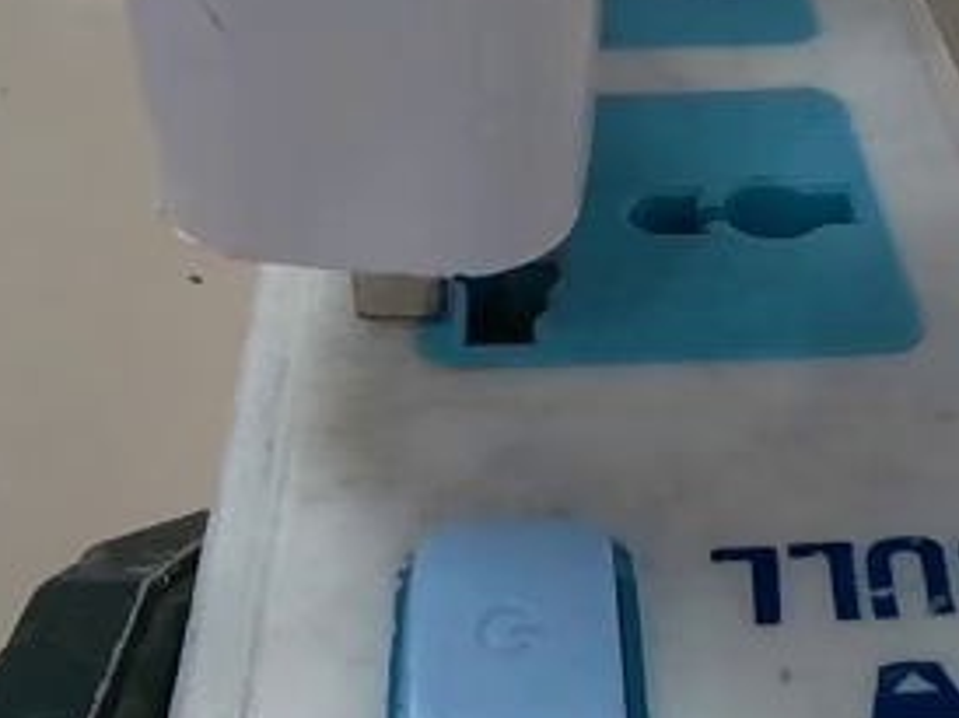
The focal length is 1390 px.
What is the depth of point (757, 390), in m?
0.084
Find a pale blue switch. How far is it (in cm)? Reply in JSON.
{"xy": [512, 642], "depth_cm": 6.9}
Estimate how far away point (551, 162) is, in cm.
7.3
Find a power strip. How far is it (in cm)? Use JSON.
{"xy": [887, 537], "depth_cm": 7.5}
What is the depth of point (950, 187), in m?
0.101
